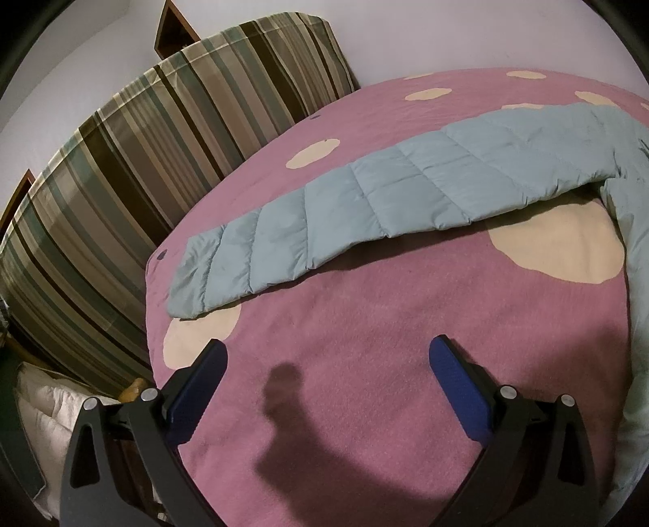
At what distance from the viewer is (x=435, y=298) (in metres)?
0.12

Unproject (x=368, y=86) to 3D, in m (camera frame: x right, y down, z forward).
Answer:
(0.150, -0.724, 0.766)

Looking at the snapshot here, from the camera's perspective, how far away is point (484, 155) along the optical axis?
156mm

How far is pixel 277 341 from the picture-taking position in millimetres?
141

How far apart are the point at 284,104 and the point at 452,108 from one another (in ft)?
1.91

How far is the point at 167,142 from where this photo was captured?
483mm

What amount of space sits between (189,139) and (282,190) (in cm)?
44.9

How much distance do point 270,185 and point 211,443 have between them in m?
0.34

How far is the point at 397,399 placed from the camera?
0.09m

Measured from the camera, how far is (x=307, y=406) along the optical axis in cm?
10.5

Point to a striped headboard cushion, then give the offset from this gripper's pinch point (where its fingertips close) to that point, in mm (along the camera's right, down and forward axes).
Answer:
(142, 142), offset (-475, -364, 301)

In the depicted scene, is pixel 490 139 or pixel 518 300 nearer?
pixel 518 300

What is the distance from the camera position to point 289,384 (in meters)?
0.12

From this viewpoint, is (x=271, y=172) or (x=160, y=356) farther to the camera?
(x=271, y=172)

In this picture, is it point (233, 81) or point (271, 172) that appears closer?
point (271, 172)

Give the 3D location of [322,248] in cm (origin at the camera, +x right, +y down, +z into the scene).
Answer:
(-0.5, -1.5, 16.1)

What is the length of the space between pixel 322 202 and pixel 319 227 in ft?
0.12

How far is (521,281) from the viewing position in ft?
0.32
